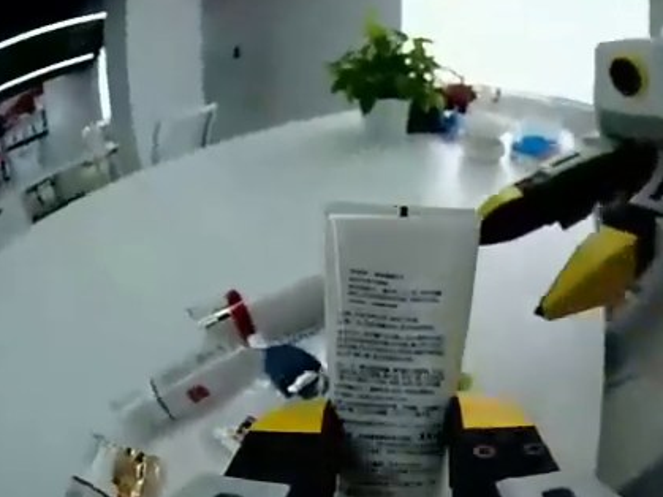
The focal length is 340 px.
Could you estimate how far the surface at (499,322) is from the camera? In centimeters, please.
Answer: 27.5
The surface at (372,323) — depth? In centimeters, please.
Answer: 9.4
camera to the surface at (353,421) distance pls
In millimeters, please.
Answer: 100
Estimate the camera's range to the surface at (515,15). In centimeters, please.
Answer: 153.0
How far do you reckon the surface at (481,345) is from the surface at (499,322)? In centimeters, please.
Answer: 3.7
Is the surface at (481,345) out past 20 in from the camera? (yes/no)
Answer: no
